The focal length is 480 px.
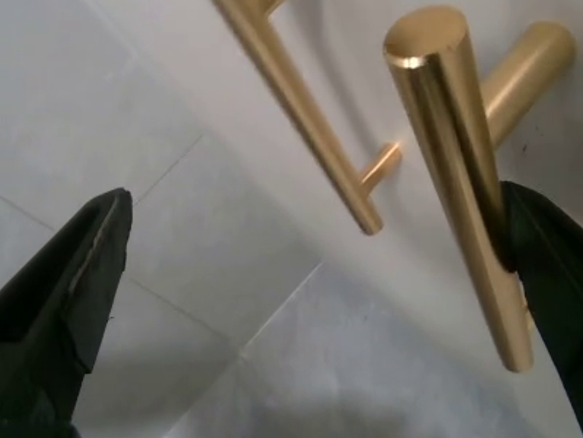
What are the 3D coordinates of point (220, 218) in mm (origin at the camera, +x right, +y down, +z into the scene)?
(-103, -1, 691)

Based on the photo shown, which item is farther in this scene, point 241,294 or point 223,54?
point 241,294

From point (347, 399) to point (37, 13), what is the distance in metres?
0.652

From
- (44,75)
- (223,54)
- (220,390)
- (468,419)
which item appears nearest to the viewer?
(223,54)

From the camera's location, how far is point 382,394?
72.3 centimetres

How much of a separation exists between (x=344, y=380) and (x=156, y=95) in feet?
1.682

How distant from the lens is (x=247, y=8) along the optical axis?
5.03 inches

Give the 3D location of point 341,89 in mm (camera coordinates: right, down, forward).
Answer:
(21, -55, 201)

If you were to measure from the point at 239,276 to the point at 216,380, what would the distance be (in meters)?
0.225

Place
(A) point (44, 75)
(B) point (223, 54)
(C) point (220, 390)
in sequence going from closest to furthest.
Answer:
(B) point (223, 54) < (A) point (44, 75) < (C) point (220, 390)

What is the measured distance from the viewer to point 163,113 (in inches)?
21.94

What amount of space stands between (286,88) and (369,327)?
0.684 m

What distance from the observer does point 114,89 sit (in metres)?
0.511

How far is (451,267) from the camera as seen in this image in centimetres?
30.7

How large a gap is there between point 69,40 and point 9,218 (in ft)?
0.685

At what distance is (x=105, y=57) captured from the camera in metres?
0.489

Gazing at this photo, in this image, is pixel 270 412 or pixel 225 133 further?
pixel 270 412

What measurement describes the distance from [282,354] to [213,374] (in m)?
0.139

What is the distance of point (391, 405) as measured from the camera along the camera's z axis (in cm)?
71.1

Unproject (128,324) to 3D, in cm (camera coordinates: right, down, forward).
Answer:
(-24.1, 15.7, 69.8)

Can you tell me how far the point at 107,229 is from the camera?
105 millimetres

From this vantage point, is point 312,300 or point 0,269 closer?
point 0,269

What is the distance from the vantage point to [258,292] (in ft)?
2.702
